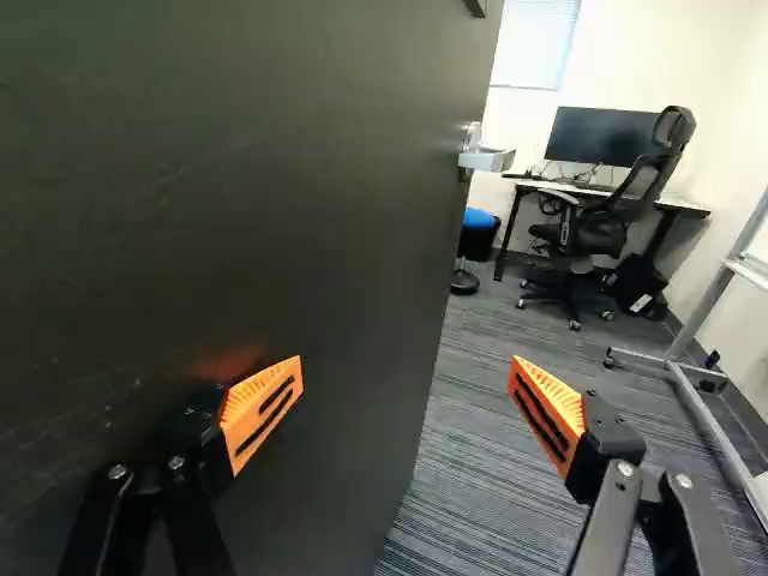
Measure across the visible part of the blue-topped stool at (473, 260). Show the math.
Real size ≈ 59.2 cm
Edges: (468, 293), (483, 212)
Size in the image = √((483 − 468)² + (293 − 212)²) = 82 px
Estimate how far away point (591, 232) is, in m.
1.712
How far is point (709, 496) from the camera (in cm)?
9.2
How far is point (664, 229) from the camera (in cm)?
218.6
